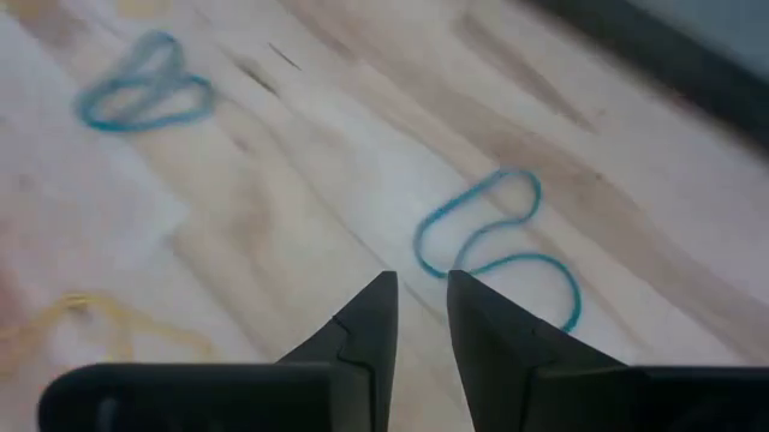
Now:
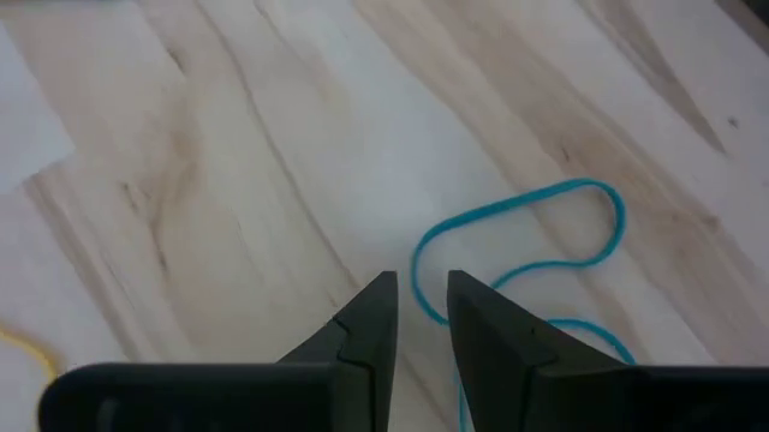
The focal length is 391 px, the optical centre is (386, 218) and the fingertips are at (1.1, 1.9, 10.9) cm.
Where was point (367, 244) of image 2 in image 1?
[388, 240]
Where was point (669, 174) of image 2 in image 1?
[566, 153]
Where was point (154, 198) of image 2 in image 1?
[246, 236]
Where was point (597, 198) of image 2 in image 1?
[523, 178]
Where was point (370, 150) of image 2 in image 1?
[376, 179]
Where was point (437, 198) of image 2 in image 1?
[424, 199]
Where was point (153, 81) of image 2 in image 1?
[230, 163]
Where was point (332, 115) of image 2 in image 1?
[347, 163]
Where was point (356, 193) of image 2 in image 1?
[373, 209]
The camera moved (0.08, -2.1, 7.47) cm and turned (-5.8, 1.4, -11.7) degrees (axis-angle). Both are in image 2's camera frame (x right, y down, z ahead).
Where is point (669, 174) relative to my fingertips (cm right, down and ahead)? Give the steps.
Same point in image 1: (566, 153)
Lens distortion: small
Without the rotation = (566, 153) rotated by (5.8, -1.4, 11.7) degrees = (571, 150)
Parallax in x = 571 − 669 = -98 px
Pixels from centre = 571 − 386 = 185 px
Depth = (focal length × move right − pixels from centre × move ahead) / parallax = (391 × 0.08 − 185 × 7.47) / (-98) = (31.28 − 1381.95) / (-98) = -1350.67 / (-98) = 13.8 cm
Right of the camera = (x − centre x) × depth / focal length = (669 − 386) × 13.8 / 391 = 10.0 cm
Down from the camera = (y − centre y) × depth / focal length = (174 − 218) × 13.8 / 391 = -1.6 cm
Offset = (right, down, depth) − fingertips = (10.0, -1.6, 13.8) − (1.1, 1.9, 10.9) = (8.9, -3.5, 2.9) cm
Between the fingers? no
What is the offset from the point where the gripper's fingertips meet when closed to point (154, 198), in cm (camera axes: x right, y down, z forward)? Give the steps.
Same point in image 1: (246, 236)
Lens distortion: small
Without the rotation = (246, 236) rotated by (5.8, -1.4, 11.7) degrees = (238, 166)
Parallax in x = 238 − 154 = 84 px
Pixels from centre = 238 − 386 = -148 px
Depth = (focal length × move right − pixels from centre × move ahead) / parallax = (391 × 0.08 − (-148) × 7.47) / 84 = (31.28 − (-1105.56)) / 84 = 1136.84 / 84 = 13.5 cm
Right of the camera = (x − centre x) × depth / focal length = (154 − 386) × 13.5 / 391 = -8.0 cm
Down from the camera = (y − centre y) × depth / focal length = (198 − 218) × 13.5 / 391 = -0.7 cm
Offset = (right, down, depth) − fingertips = (-8.0, -0.7, 13.5) − (1.1, 1.9, 10.9) = (-9.1, -2.6, 2.6) cm
Between the fingers? no
